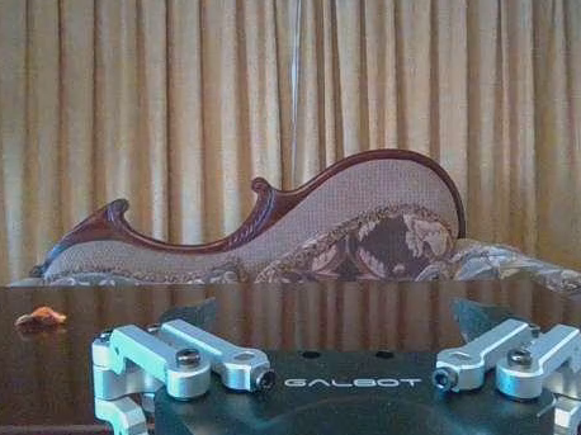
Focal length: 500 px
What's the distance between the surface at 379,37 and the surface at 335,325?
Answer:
roughly 7.2 ft
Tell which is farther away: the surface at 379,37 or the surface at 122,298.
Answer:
the surface at 379,37
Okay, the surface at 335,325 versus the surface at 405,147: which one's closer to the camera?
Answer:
the surface at 335,325
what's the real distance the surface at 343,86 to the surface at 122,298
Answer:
roughly 6.5 ft
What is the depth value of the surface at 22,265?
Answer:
roughly 8.3 ft
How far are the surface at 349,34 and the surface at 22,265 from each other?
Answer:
roughly 6.6 ft
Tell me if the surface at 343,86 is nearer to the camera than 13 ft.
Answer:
yes
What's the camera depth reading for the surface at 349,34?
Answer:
roughly 8.0 ft
